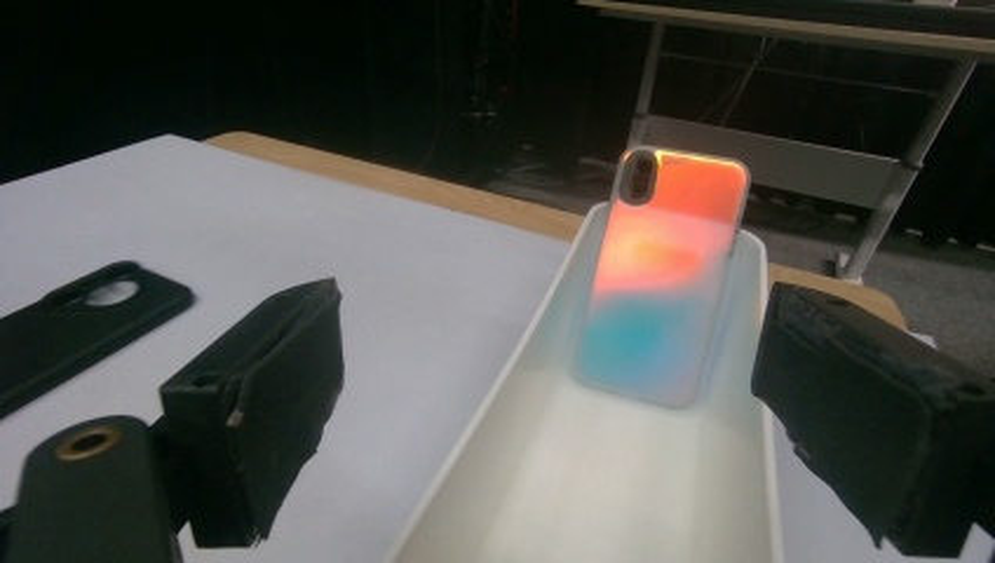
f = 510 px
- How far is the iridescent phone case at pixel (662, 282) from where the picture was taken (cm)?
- 29.3 centimetres
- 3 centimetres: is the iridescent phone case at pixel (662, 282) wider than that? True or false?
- true
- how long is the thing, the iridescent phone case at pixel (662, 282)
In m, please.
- 0.144 metres
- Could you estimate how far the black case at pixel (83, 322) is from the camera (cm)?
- 32.0 centimetres
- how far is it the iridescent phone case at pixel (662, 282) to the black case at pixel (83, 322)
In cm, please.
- 35.9 centimetres
